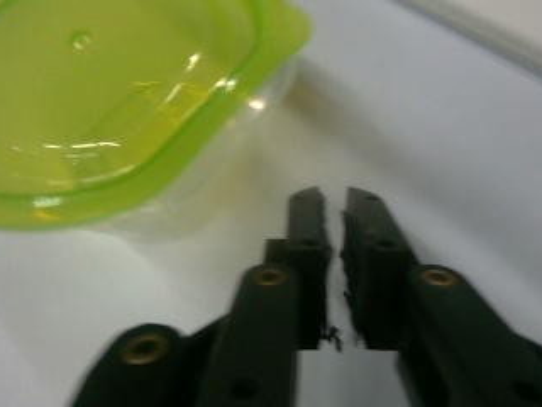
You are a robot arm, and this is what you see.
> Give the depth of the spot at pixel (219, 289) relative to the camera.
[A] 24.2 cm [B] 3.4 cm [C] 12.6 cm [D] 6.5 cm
C
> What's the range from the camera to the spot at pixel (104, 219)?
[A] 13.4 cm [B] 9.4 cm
A
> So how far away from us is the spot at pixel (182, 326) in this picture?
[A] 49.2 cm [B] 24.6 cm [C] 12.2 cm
C
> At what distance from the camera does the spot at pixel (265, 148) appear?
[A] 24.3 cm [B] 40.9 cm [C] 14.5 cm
C
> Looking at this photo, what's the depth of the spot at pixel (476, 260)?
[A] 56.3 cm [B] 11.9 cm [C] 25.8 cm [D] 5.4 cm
B
